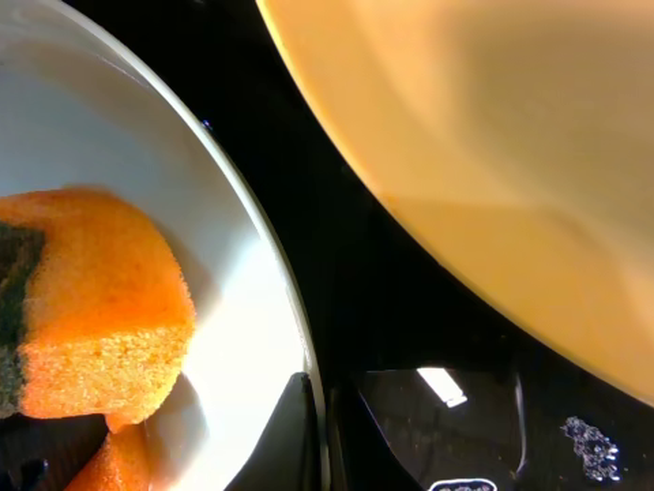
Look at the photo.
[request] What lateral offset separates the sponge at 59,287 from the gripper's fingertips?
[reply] left by 4.6 cm
